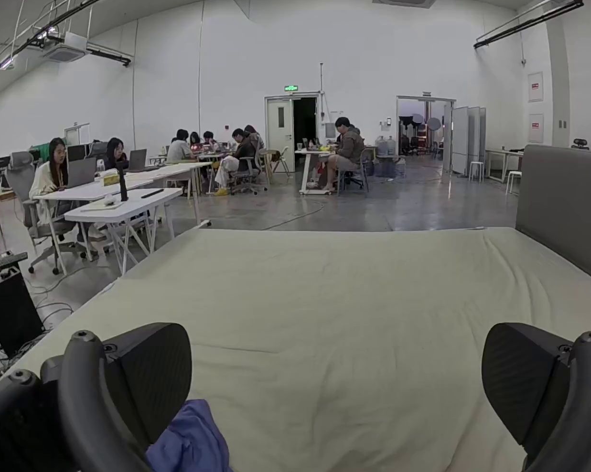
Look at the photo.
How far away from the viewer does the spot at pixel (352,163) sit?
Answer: Around 4094 millimeters
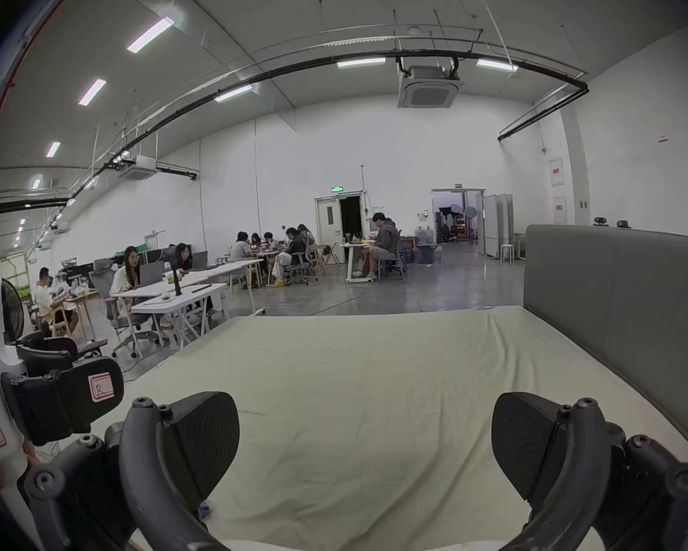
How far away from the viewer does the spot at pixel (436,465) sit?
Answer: Around 408 millimeters
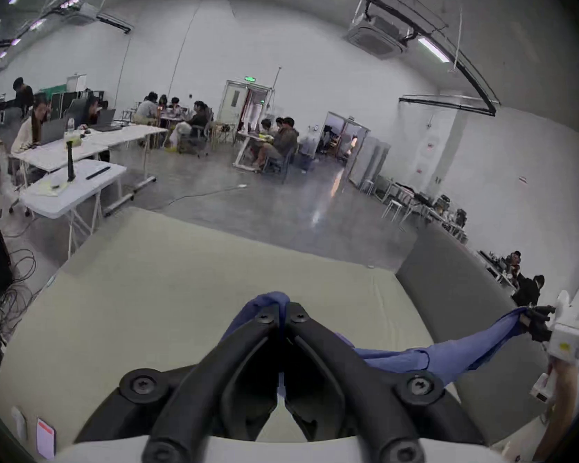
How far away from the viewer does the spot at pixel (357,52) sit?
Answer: Around 4431 millimeters
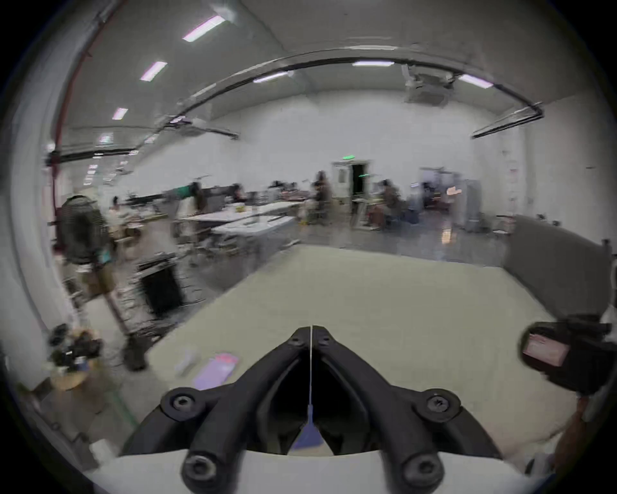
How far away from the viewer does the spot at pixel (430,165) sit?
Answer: Around 5335 millimeters
